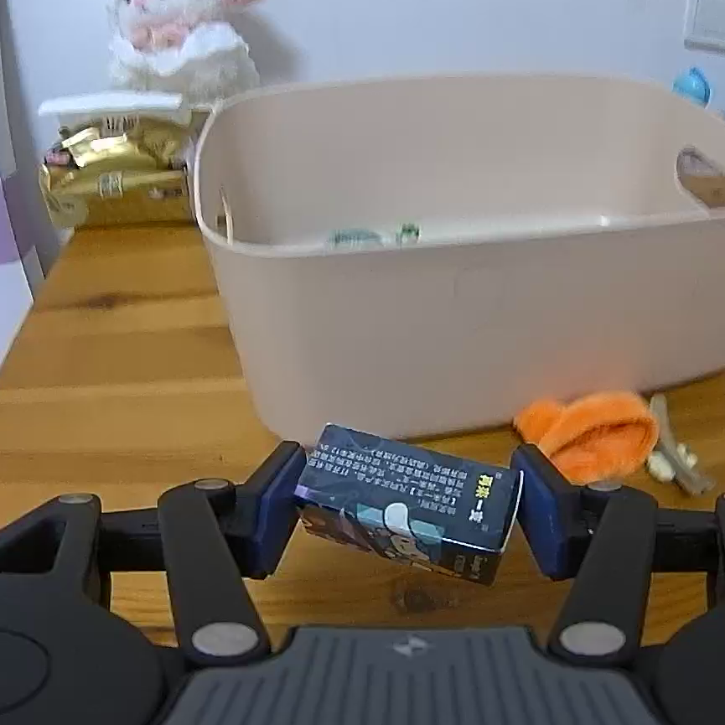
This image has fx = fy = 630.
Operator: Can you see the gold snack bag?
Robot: Yes
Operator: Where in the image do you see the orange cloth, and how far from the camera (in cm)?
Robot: x=590, y=432, 28 cm
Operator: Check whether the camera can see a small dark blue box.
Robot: Yes
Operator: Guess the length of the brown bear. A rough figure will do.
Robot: Brown bear not visible
